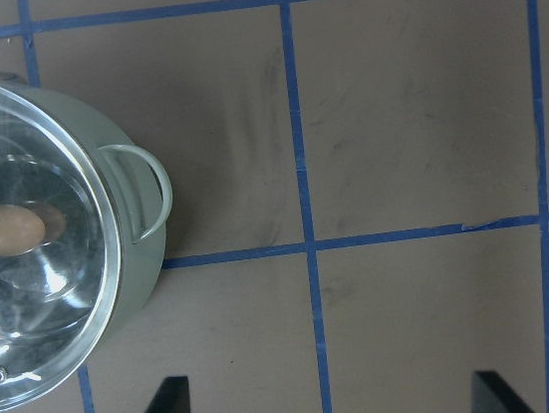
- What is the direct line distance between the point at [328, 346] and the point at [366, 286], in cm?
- 7.3 centimetres
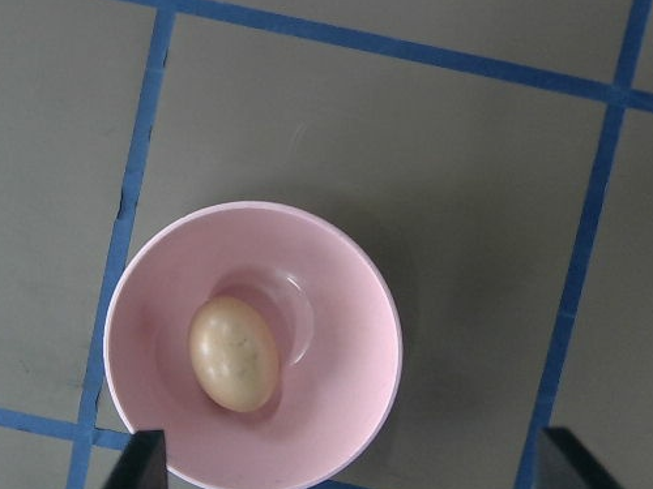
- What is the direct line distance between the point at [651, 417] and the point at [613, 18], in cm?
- 21.2 centimetres
